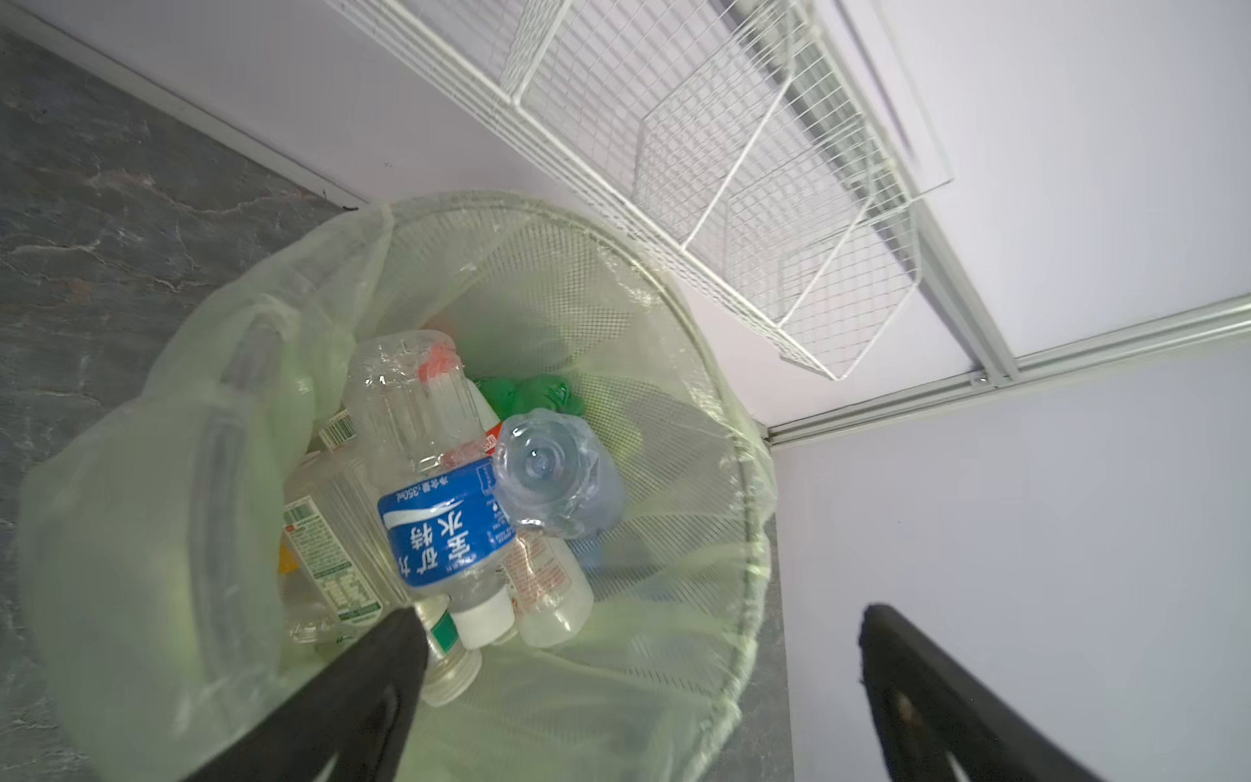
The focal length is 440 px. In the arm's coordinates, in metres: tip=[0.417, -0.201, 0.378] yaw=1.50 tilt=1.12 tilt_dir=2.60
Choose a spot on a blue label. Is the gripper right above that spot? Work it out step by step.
Blue label: at (444, 534)
Spot straight below the gripper: (337, 630)
Error right in the image ≈ 0.017 m
Error up in the image ≈ 0.040 m
Image right, in the arm's axes = (cos(yaw), sin(yaw)) = (cos(1.50), sin(1.50)) = (0.071, 0.997)
Image up, in the arm's axes = (-sin(yaw), cos(yaw)) = (-0.997, 0.071)
Move = error right × image right + error up × image up = 0.017 × (0.071, 0.997) + 0.040 × (-0.997, 0.071) = (-0.039, 0.020) m
Target = tip + move = (0.417, -0.201) + (-0.039, 0.020) = (0.378, -0.181) m
Length of the move = √((-0.039)² + 0.020²) = 0.044 m
Lined up (within 0.02 m)? 0.044 ≥ 0.02, so no
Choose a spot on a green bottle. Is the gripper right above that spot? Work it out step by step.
Green bottle: at (534, 395)
Spot straight below the gripper: (337, 630)
Error right in the image ≈ 0.080 m
Error up in the image ≈ 0.145 m
Image right, in the arm's axes = (cos(yaw), sin(yaw)) = (cos(1.50), sin(1.50)) = (0.071, 0.997)
Image up, in the arm's axes = (-sin(yaw), cos(yaw)) = (-0.997, 0.071)
Move = error right × image right + error up × image up = 0.080 × (0.071, 0.997) + 0.145 × (-0.997, 0.071) = (-0.139, 0.090) m
Target = tip + move = (0.417, -0.201) + (-0.139, 0.090) = (0.278, -0.111) m
Length of the move = √((-0.139)² + 0.090²) = 0.166 m
Lined up (within 0.02 m)? 0.166 ≥ 0.02, so no
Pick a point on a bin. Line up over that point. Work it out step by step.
Bin: at (576, 271)
Spot straight below the gripper: (337, 630)
Error right in the image ≈ 0.046 m
Error up in the image ≈ 0.178 m
Image right, in the arm's axes = (cos(yaw), sin(yaw)) = (cos(1.50), sin(1.50)) = (0.071, 0.997)
Image up, in the arm's axes = (-sin(yaw), cos(yaw)) = (-0.997, 0.071)
Move = error right × image right + error up × image up = 0.046 × (0.071, 0.997) + 0.178 × (-0.997, 0.071) = (-0.174, 0.058) m
Target = tip + move = (0.417, -0.201) + (-0.174, 0.058) = (0.243, -0.143) m
Length of the move = √((-0.174)² + 0.058²) = 0.183 m
Already lined up (within 0.02 m)? 0.183 ≥ 0.02, so no
